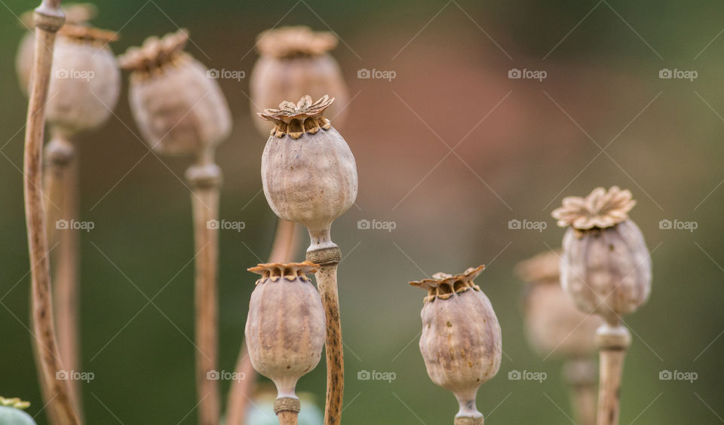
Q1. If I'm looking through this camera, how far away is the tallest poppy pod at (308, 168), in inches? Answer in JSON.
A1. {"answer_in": 18.2}

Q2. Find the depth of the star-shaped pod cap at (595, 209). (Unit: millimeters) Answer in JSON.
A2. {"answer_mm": 540}

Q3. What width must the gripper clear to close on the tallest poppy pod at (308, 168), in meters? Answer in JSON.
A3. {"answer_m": 0.032}

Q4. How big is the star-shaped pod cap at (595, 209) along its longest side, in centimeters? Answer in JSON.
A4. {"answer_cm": 3.3}

